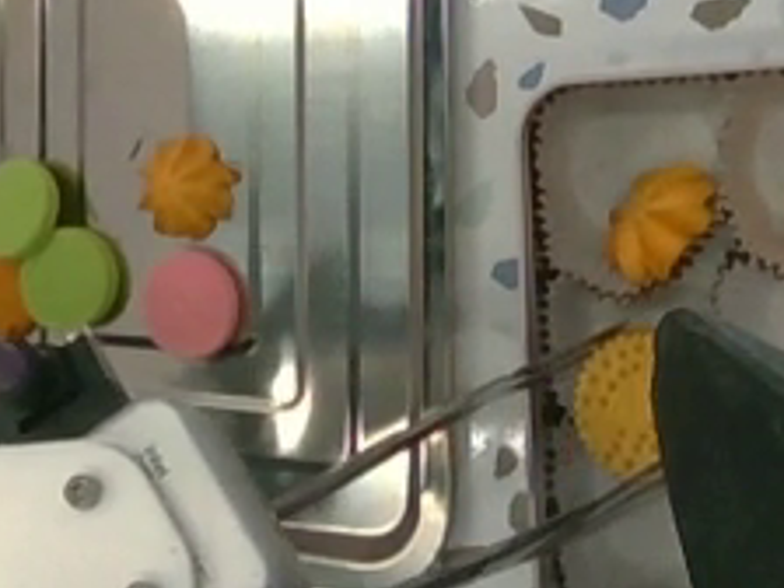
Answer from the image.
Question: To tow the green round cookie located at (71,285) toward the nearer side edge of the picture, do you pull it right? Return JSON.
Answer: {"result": "no"}

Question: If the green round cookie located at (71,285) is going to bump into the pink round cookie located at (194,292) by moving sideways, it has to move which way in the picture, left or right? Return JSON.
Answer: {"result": "right"}

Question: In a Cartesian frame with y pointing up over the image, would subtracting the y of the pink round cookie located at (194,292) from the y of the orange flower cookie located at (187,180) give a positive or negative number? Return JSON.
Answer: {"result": "positive"}

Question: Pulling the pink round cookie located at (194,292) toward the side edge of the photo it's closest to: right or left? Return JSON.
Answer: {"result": "left"}

